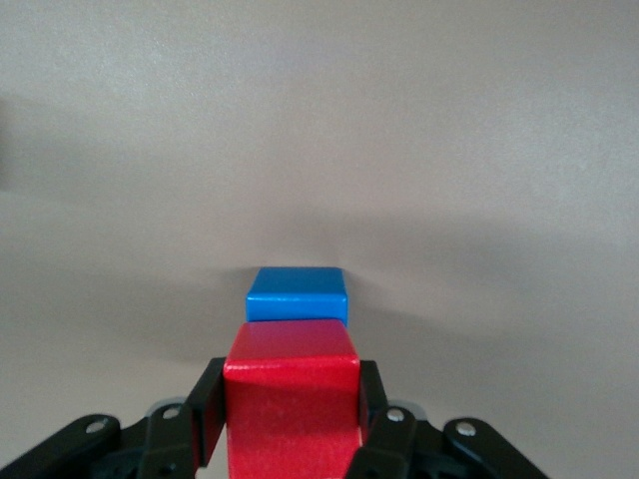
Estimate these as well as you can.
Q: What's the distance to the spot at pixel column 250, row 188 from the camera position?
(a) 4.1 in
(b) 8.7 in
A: b
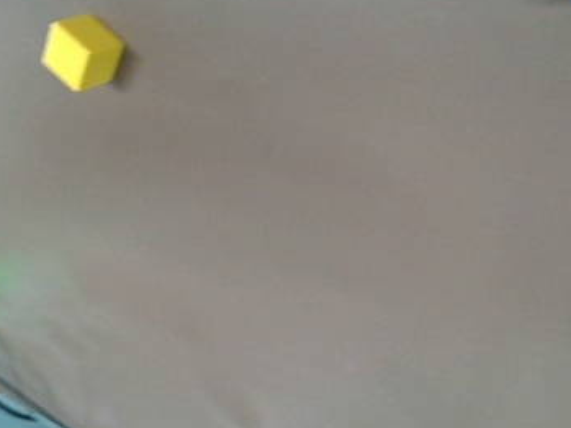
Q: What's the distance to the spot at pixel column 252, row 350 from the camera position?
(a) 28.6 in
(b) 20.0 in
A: a
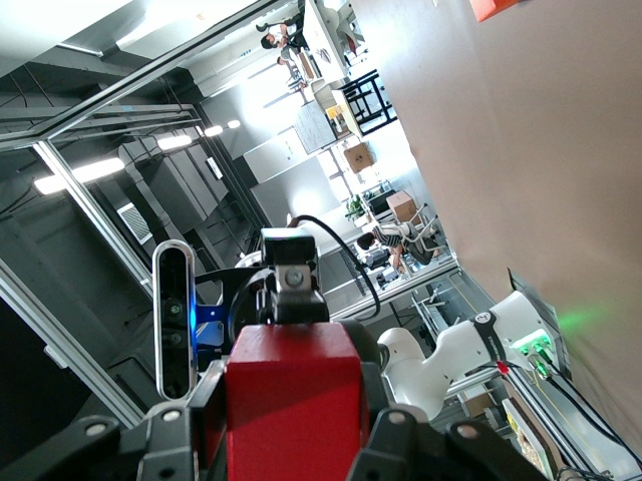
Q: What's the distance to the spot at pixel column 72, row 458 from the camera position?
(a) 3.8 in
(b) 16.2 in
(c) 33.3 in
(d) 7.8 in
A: a
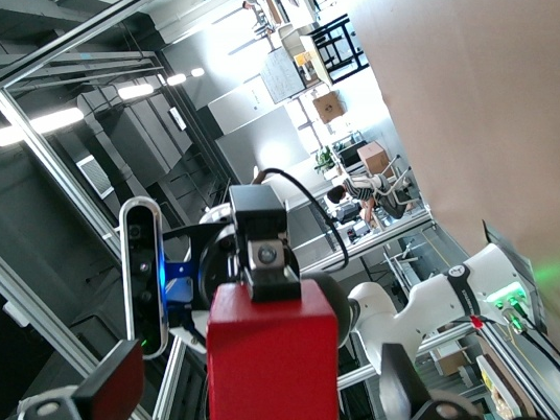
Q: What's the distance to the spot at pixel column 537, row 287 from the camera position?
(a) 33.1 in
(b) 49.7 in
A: a
